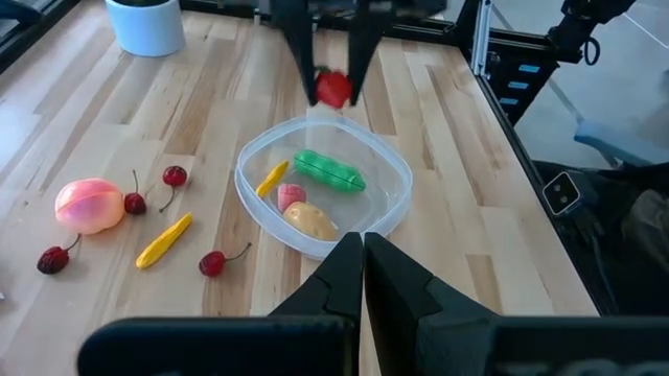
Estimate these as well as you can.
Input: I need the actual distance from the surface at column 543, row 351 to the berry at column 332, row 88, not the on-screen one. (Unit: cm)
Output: 24.8cm
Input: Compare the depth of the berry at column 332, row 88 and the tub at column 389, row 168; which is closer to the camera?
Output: the berry
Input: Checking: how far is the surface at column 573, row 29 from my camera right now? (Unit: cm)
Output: 68.7cm
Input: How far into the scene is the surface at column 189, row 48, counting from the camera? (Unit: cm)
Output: 55.7cm
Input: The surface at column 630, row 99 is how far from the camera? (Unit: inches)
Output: 93.4in
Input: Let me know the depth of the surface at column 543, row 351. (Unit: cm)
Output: 3.5cm
